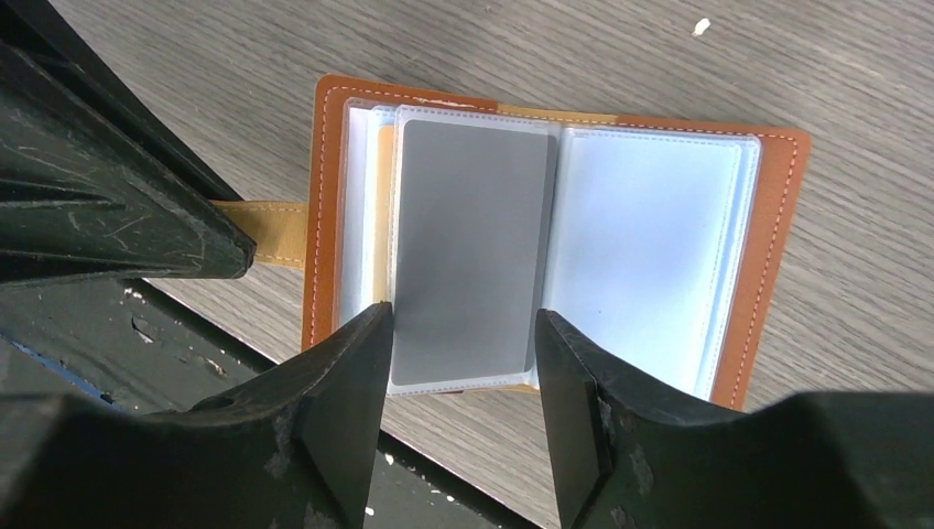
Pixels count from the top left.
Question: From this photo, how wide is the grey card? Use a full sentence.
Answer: Measured across, the grey card comes to 50 mm.

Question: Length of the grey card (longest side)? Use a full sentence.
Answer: The span of the grey card along its longest direction is 84 mm.

